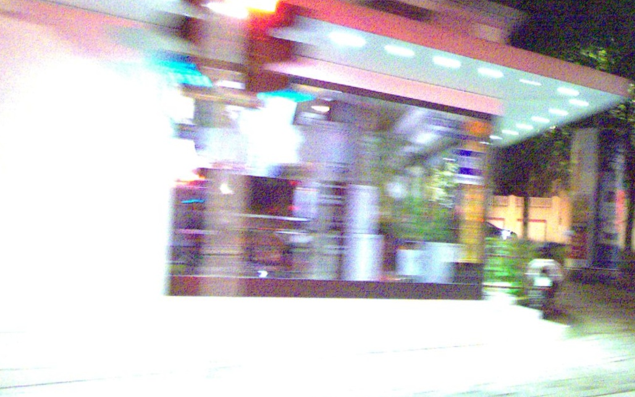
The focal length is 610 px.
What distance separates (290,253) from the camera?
7.22 m

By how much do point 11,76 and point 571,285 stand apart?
11193 millimetres

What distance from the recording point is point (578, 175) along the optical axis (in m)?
15.3

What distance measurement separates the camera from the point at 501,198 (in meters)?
44.4

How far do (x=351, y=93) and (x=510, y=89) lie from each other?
2.03 meters

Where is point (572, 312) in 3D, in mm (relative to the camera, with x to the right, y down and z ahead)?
(4094, 1755, 9216)

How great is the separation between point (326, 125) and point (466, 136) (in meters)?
1.74

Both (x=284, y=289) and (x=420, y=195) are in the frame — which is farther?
(x=420, y=195)

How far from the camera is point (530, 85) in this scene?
6.92 meters

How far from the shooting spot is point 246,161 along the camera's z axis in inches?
323

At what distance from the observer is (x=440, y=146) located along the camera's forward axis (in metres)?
10.9

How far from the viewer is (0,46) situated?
222 inches

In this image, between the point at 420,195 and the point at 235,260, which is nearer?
the point at 235,260

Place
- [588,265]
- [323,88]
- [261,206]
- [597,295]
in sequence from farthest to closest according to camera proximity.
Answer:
1. [588,265]
2. [597,295]
3. [323,88]
4. [261,206]

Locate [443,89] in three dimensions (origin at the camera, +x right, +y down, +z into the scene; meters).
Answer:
(1.50, -1.25, 7.16)

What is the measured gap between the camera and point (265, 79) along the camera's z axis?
4741 millimetres

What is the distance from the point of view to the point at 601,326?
7.95 metres

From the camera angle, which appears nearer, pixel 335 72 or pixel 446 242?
pixel 335 72

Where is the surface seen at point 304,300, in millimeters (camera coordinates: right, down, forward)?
(-123, 1026, 6477)

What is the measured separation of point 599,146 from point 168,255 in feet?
40.7

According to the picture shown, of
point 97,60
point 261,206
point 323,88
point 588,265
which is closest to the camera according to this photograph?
point 97,60

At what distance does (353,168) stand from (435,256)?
4.81 ft

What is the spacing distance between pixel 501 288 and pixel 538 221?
36301 millimetres
